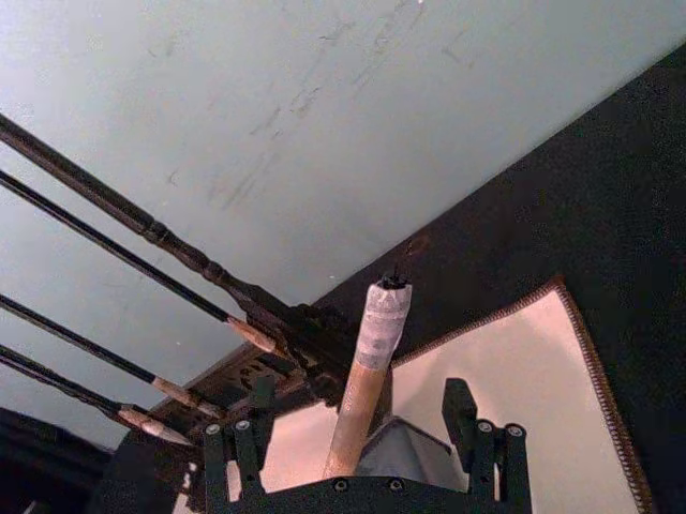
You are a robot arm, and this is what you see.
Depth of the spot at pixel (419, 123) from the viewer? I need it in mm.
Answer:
362
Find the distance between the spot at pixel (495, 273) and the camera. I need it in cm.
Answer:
30.7
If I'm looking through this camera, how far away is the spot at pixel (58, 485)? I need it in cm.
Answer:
88.6
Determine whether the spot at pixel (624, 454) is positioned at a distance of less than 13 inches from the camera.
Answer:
Yes
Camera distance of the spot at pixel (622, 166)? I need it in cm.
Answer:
27.2
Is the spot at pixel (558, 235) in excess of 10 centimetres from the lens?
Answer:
Yes
